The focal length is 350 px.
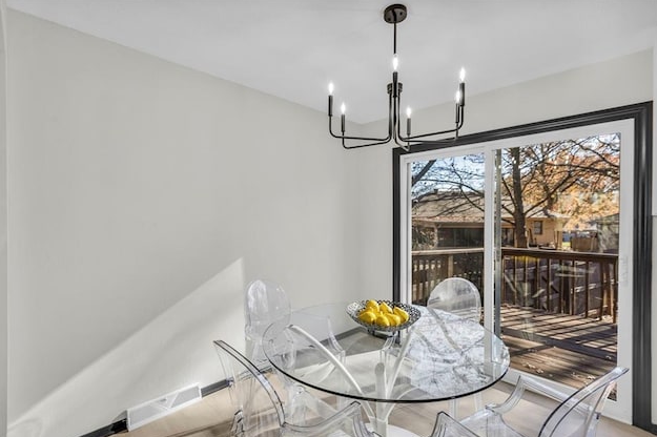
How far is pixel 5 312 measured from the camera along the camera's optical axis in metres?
1.77

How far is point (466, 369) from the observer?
5.63ft

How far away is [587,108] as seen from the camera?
8.41 ft

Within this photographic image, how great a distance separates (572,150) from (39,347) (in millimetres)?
3785

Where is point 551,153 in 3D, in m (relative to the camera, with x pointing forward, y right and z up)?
(2.82, 1.77, 0.51)

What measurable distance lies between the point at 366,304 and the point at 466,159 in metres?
1.92

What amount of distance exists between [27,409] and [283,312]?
157cm

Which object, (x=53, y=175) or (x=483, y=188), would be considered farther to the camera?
(x=483, y=188)

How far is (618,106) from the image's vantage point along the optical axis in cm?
242

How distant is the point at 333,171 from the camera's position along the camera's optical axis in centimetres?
384

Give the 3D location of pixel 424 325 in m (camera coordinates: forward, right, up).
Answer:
(2.32, 0.63, -0.70)

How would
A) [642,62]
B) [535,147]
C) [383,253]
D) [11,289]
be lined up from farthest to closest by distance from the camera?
[383,253] > [535,147] > [642,62] > [11,289]

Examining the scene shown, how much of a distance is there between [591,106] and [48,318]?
12.4 ft

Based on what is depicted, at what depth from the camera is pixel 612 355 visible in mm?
2553

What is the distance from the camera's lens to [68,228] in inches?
81.9

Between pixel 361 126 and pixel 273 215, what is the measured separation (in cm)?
167

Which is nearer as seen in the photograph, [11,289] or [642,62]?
[11,289]

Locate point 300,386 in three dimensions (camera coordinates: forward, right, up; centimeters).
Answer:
(206, -17, -98)

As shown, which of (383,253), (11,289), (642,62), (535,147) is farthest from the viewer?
(383,253)

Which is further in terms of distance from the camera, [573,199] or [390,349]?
[573,199]

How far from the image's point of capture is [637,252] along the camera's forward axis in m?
2.35

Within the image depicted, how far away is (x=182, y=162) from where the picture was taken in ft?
8.52

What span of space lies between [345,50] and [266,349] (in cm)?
196
